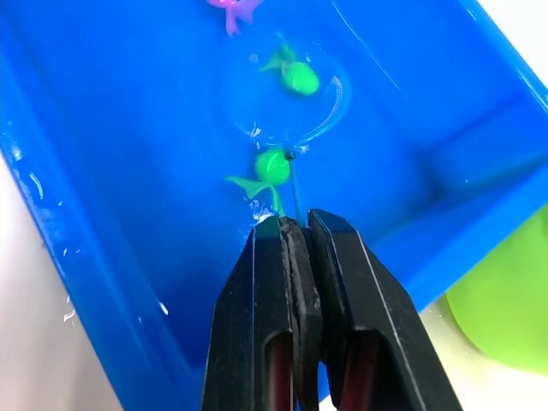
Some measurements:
Estimate the camera's range to the spot at pixel 402,184. A rough figure will do. Use a full sentence.
Answer: The camera's distance to the spot at pixel 402,184 comes out to 184 millimetres.
Estimate the camera's range to the spot at pixel 64,205. A rough figure will do. Use a full sentence.
Answer: The camera's distance to the spot at pixel 64,205 comes out to 87 millimetres.
Estimate the camera's range to the spot at pixel 168,67. A rough figure will do. Use a full sentence.
Answer: The camera's distance to the spot at pixel 168,67 comes out to 172 millimetres.
